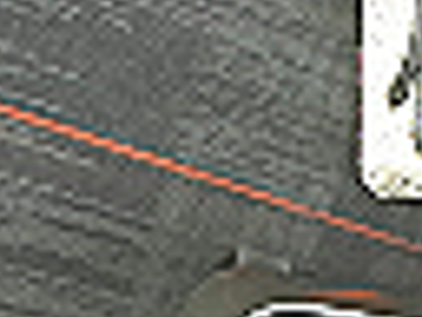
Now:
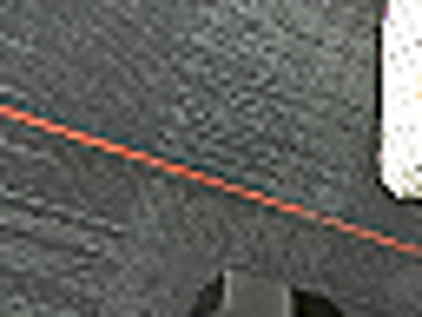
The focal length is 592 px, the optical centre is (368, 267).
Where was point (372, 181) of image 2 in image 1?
[353, 181]
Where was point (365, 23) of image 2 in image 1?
[344, 53]
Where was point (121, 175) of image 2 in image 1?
[149, 177]
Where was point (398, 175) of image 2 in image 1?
[374, 172]
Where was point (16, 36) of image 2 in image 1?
[68, 68]
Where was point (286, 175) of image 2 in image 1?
[284, 177]
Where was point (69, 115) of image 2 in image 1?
[108, 130]
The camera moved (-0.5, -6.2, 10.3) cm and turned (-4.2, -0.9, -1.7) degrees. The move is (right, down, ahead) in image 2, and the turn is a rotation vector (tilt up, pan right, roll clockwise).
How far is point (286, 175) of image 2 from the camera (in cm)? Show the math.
In image 1: (284, 177)
Lens distortion: small
With the camera's turn undone = (284, 177) rotated by (4.2, 0.9, 1.7) degrees = (296, 130)
Parallax in y = 130 - 175 = -45 px
Pixels from centre = 130 - 267 = -137 px
Depth = (focal length · move down - pixels from centre · move ahead) / parallax = (592 · (-6.2) - (-137) · 10.3) / (-45) = (-3670.4 - (-1411.1)) / (-45) = -2259.3 / (-45) = 50.2 cm
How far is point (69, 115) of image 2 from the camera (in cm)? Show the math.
In image 1: (108, 130)
Lens distortion: small
With the camera's turn undone = (108, 130) rotated by (4.2, 0.9, 1.7) degrees = (119, 77)
Parallax in x = 119 - 69 = 50 px
Pixels from centre = 119 - 368 = -249 px
Depth = (focal length · move right - pixels from centre · move ahead) / parallax = (592 · (-0.5) - (-249) · 10.3) / 50 = (-296 - (-2564.7)) / 50 = 2268.7 / 50 = 45.4 cm
